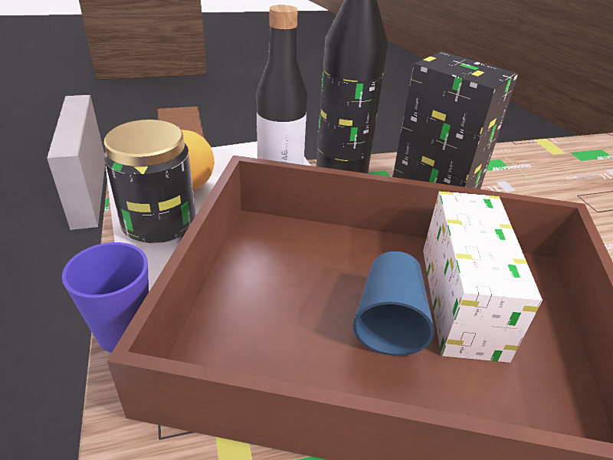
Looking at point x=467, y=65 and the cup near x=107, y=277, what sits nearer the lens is the cup near x=107, y=277.
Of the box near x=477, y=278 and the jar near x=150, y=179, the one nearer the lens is the box.
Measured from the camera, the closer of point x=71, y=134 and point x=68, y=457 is point x=68, y=457.
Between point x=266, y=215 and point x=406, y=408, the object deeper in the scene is point x=266, y=215.
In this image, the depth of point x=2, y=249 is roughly 185.6 centimetres.
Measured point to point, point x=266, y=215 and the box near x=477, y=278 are 28.3 centimetres apart.
